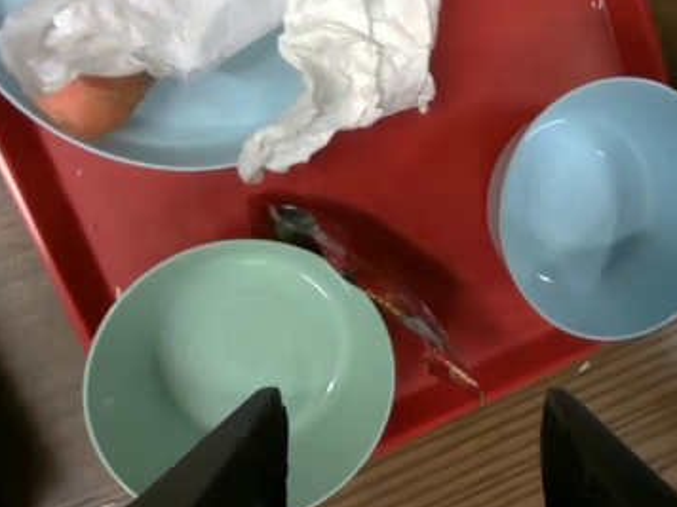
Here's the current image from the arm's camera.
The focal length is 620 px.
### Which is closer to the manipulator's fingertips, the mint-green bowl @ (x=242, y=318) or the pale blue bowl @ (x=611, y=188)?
the mint-green bowl

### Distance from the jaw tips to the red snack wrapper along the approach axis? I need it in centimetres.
16.3cm

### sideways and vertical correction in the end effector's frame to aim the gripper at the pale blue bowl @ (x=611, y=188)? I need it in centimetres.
right by 10.1cm / down by 6.4cm

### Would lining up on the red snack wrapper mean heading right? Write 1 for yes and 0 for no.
0

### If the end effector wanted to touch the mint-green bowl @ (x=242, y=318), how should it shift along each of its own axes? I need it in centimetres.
left by 8.1cm / down by 10.0cm / forward by 16.0cm

